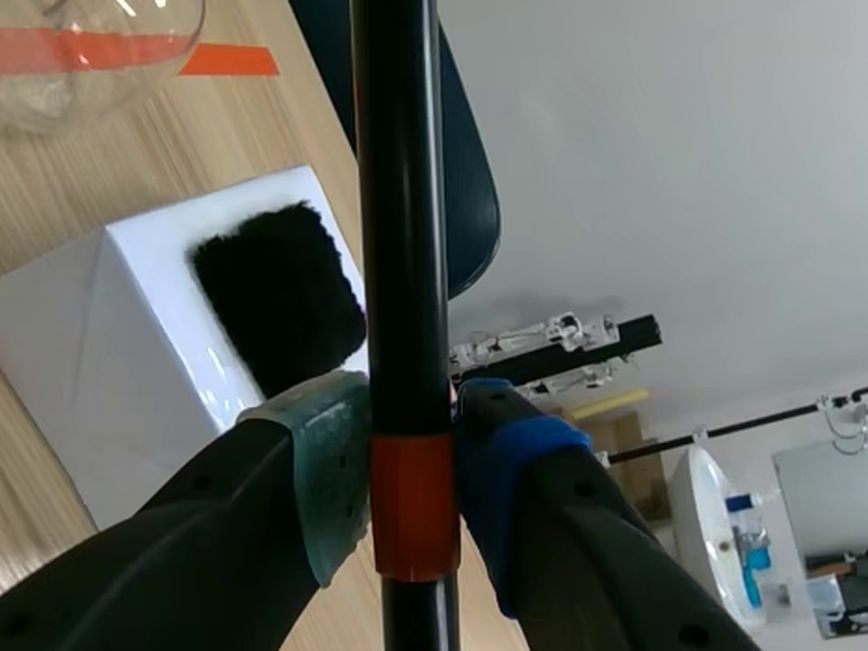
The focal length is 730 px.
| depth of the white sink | 223.5 centimetres |
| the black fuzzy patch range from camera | 30.4 centimetres |
